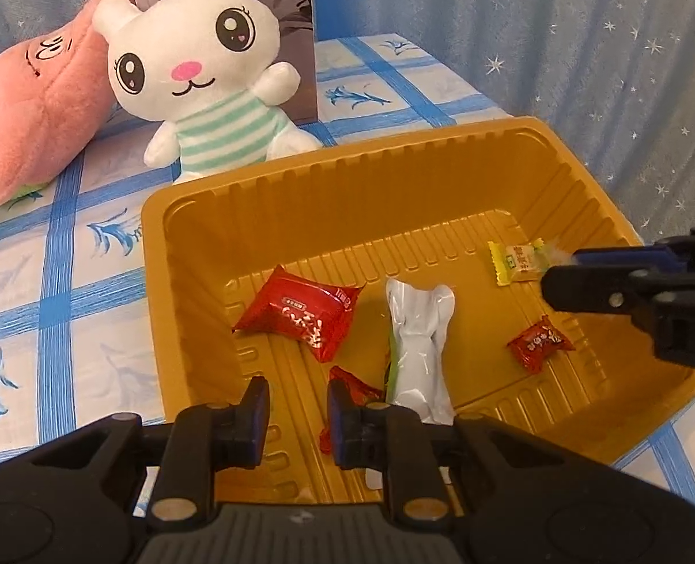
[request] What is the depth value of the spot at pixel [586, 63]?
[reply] 58.3cm
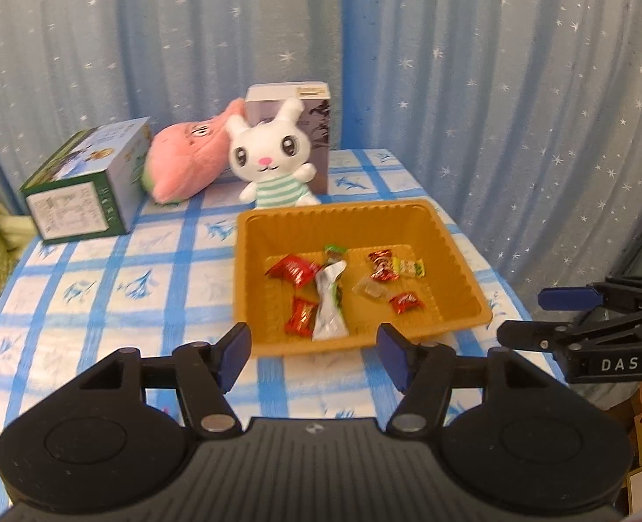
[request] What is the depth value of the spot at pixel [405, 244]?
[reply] 48.2cm
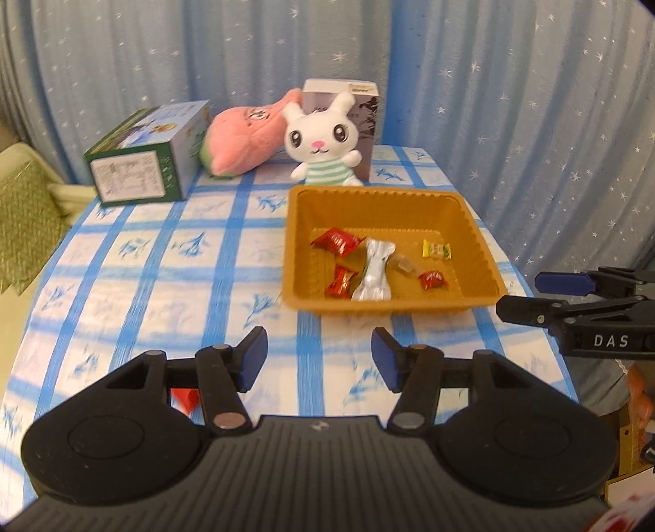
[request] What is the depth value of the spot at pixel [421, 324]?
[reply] 37.1cm
